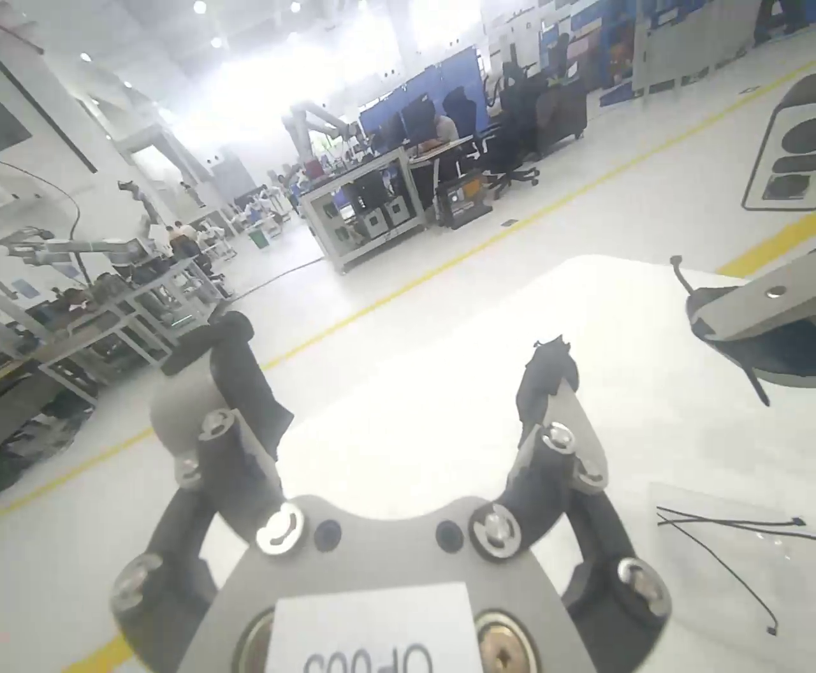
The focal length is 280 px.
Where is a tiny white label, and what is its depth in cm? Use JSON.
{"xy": [412, 629], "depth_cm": 4.6}
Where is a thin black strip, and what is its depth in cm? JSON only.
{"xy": [66, 141], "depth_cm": 370.6}
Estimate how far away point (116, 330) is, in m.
3.099
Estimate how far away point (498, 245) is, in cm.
234.6
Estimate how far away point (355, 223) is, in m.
3.359
